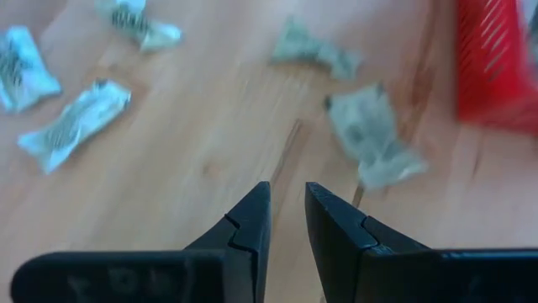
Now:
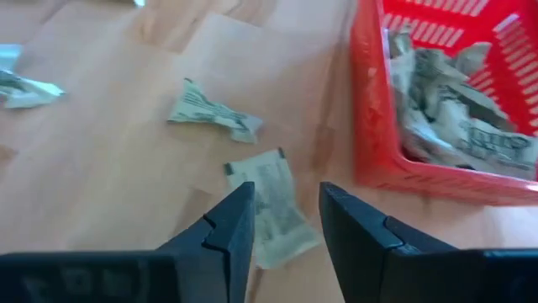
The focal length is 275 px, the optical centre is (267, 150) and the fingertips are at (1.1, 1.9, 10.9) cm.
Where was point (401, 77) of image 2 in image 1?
out of view
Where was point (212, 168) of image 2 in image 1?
[313, 103]
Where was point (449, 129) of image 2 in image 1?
out of view
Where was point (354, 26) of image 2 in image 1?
out of view
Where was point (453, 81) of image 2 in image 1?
out of view
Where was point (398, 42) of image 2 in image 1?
out of view
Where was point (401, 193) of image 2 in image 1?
[510, 132]
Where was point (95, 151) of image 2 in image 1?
[210, 88]
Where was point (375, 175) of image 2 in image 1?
[481, 112]
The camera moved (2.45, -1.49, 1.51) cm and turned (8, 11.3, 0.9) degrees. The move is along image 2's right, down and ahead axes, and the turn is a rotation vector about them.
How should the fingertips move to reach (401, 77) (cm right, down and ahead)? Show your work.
Same point in image 1: out of view, so can't triangulate
Depth by eye ~ 14.9 cm
Right of the camera = (x - centre x) * depth / focal length = (401 - 267) * 14.9 / 275 = 7.3 cm
Down from the camera = (y - centre y) * depth / focal length = (77 - 150) * 14.9 / 275 = -4.0 cm
From the fingertips = (right, down, depth) - fingertips = (7.3, -4.0, 14.9) - (1.1, 1.9, 10.9) = (6.2, -5.9, 4.0) cm
Would the fingertips close on that exact spot? no
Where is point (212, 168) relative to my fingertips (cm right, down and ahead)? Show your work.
Same point in image 1: (313, 103)
Lens distortion: small
With the camera's turn undone = (313, 103) rotated by (-8, -11.3, -0.9) degrees = (258, 142)
Disparity in x = 258 - 212 = 46 px
Pixels from centre = 258 - 267 = -9 px
Depth = (focal length * move right - pixels from centre * move ahead) / disparity = (275 * 2.45 - (-9) * 1.51) / 46 = (673.75 - (-13.59)) / 46 = 687.34 / 46 = 14.9 cm
Right of the camera = (x - centre x) * depth / focal length = (212 - 267) * 14.9 / 275 = -3.0 cm
Down from the camera = (y - centre y) * depth / focal length = (168 - 150) * 14.9 / 275 = 1.0 cm
From the fingertips = (right, down, depth) - fingertips = (-3.0, 1.0, 14.9) - (1.1, 1.9, 10.9) = (-4.1, -0.9, 4.0) cm
Would the fingertips close on that exact spot? no
